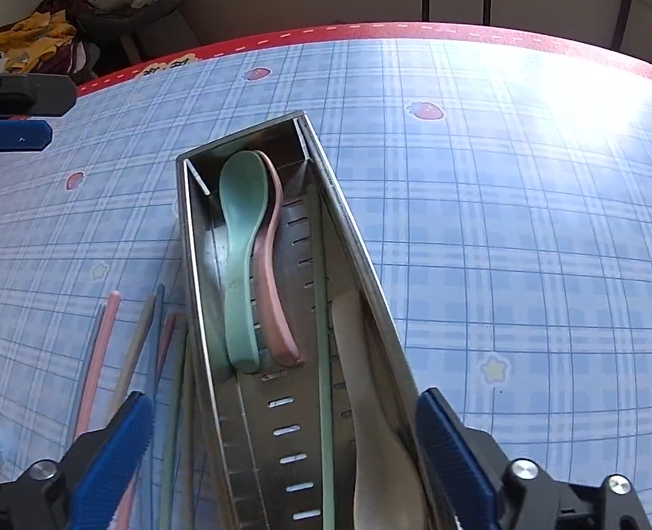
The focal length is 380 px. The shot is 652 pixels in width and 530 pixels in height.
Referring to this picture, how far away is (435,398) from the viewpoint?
9.7 centimetres

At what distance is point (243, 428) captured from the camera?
0.183 metres

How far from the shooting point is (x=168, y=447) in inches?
7.27

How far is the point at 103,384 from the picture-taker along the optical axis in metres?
0.210

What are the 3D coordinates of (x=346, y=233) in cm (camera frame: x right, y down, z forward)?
(1.0, -1.6, 19.0)

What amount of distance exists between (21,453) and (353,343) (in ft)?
0.874

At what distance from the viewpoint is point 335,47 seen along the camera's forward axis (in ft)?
1.167

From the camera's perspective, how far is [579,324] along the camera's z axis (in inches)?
7.34

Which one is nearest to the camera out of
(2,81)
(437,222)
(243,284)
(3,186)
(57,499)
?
(57,499)

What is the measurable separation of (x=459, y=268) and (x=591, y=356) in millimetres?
100

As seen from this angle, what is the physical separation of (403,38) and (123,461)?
16.94 inches

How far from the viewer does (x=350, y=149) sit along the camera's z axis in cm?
27.4

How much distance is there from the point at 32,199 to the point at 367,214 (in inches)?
14.81

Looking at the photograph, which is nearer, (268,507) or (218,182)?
(268,507)

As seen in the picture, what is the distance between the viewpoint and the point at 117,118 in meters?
0.368

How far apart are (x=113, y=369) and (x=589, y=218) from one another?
1.140 feet

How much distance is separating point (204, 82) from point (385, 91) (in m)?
0.200

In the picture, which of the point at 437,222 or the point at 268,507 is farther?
the point at 437,222

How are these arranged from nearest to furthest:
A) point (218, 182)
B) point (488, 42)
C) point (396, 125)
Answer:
point (218, 182), point (396, 125), point (488, 42)

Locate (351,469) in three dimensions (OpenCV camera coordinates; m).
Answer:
(0.015, 0.102, 0.168)

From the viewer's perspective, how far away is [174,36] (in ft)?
3.149

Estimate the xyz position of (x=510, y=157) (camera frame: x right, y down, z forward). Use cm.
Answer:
(14.1, -8.2, 25.2)

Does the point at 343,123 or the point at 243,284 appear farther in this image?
the point at 343,123
